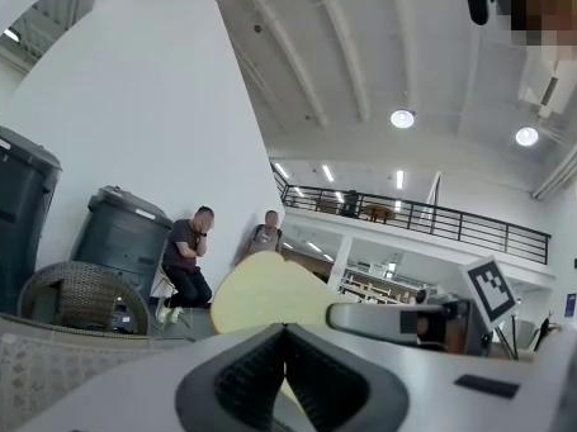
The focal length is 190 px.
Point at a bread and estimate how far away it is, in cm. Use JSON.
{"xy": [258, 288], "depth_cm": 17.4}
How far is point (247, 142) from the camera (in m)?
2.620
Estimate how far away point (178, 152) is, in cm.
186.2
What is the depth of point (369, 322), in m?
0.143
